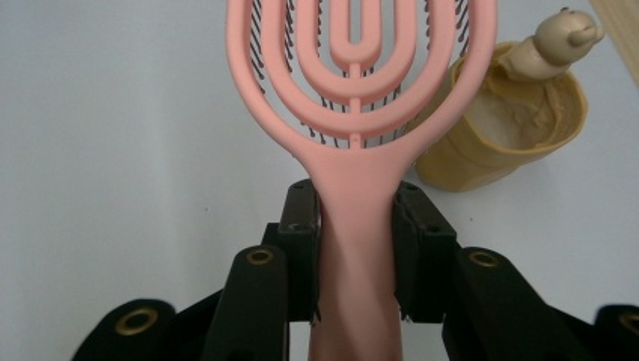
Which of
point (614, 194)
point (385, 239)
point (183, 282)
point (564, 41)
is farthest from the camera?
point (614, 194)

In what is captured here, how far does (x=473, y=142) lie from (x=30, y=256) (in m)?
0.26

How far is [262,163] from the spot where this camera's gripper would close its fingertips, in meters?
0.12

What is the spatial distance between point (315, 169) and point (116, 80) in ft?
0.70

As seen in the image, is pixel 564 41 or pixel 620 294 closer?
pixel 564 41

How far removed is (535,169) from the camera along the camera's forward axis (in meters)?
0.25

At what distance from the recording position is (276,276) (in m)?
0.06

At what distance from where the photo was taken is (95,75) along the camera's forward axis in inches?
8.81

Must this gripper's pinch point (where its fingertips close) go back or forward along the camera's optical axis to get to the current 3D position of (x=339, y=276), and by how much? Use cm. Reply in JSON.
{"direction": "back", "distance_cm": 3.9}

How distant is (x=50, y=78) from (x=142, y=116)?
2.62 inches

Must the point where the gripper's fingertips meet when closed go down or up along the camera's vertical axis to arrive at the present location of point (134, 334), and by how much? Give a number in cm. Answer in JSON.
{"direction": "down", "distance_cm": 1.9}

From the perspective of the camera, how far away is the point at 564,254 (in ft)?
0.76

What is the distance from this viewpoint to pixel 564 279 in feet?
0.75

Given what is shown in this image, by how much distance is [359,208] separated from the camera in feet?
0.25

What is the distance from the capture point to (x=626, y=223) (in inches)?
9.69

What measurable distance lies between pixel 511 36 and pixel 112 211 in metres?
0.34

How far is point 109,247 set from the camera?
197mm

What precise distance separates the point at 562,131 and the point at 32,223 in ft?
1.01

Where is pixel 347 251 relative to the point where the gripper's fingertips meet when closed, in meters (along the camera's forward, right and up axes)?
(-0.038, -0.002, -0.010)

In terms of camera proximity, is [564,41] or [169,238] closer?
[564,41]

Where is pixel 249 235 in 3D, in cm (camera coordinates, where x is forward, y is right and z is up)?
(20.9, -4.4, -3.5)

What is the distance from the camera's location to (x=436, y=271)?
6.6 cm

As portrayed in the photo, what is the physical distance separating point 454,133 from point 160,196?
0.18 meters

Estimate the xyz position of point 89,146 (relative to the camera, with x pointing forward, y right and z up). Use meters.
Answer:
(0.211, -0.149, 0.022)

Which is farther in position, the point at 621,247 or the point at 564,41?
the point at 621,247

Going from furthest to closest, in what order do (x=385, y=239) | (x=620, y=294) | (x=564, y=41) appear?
1. (x=620, y=294)
2. (x=564, y=41)
3. (x=385, y=239)

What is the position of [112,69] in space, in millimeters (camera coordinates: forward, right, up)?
(226, -144, 77)
